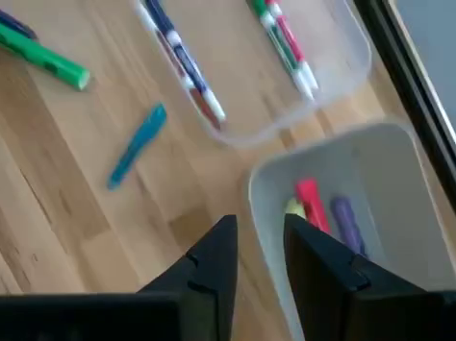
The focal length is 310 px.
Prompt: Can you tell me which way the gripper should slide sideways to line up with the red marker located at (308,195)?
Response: right

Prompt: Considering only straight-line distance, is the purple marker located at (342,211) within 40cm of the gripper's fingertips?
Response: yes

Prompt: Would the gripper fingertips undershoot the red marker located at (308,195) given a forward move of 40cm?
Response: no

